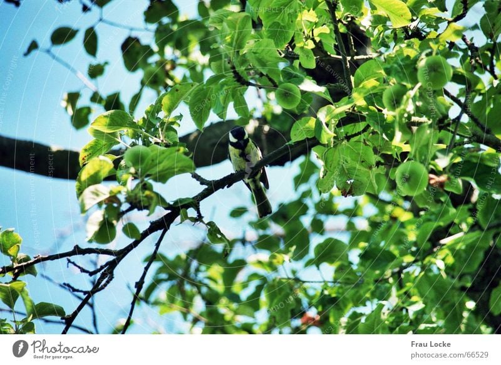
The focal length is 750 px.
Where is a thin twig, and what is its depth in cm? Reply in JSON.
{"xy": [141, 281], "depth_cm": 115.0}
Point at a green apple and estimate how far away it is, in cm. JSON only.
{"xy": [434, 72], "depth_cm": 99.9}
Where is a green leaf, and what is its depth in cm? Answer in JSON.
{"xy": [167, 163], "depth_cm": 97.5}
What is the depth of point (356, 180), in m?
1.17
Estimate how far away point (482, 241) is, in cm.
148.9
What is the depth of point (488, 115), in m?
1.19
